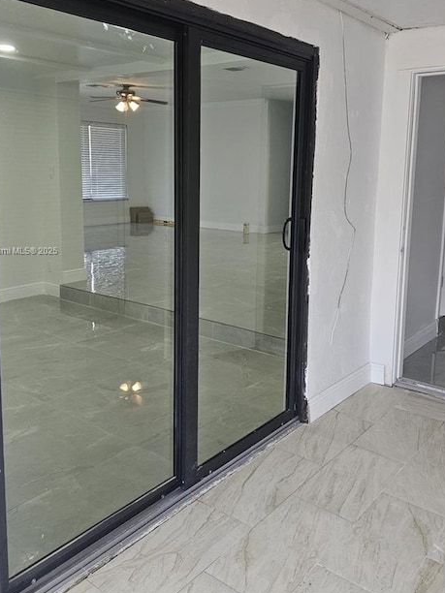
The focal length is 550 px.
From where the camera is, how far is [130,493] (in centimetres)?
239

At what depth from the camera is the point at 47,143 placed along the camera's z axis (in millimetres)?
2345

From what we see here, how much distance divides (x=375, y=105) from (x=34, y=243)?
2131 millimetres

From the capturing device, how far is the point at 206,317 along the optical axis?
294cm

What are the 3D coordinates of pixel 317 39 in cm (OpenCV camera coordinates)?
(47, -127, 263)

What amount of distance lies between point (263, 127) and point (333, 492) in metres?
2.15

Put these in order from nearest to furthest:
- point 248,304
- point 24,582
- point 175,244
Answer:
point 24,582 < point 175,244 < point 248,304

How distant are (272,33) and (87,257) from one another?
4.80 ft

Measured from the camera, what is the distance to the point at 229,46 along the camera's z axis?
2259mm

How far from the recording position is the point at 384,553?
2076 mm

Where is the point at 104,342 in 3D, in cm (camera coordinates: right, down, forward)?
(-68, 26, 324)

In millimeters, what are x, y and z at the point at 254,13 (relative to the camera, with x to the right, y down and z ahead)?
(135, -1199, 2250)

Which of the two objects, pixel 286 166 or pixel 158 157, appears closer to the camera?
pixel 158 157

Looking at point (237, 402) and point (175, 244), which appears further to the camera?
point (237, 402)

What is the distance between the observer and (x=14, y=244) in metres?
2.12

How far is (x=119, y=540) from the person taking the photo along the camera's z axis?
2132mm

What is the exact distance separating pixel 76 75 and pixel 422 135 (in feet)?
8.16

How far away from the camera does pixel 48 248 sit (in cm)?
259

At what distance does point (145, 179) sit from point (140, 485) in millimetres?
1351

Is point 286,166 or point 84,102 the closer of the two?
point 84,102

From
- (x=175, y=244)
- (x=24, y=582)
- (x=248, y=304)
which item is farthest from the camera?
(x=248, y=304)

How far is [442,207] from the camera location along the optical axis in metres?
4.42

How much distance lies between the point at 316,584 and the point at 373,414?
1407 mm
